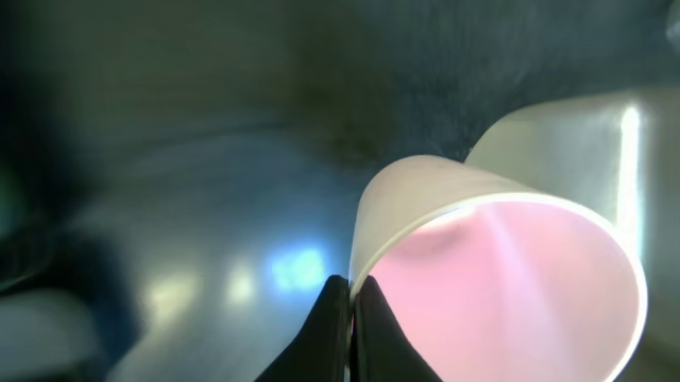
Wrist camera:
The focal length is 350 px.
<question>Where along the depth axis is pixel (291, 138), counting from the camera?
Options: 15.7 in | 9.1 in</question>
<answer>9.1 in</answer>
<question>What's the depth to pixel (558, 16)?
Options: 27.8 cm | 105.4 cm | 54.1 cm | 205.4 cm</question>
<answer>27.8 cm</answer>
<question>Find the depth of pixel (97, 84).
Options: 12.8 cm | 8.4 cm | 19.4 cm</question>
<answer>19.4 cm</answer>
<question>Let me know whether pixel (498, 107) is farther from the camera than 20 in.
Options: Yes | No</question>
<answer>No</answer>
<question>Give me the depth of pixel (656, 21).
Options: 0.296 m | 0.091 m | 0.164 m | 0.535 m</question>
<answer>0.296 m</answer>
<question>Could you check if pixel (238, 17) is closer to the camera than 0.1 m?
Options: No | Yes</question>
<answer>No</answer>
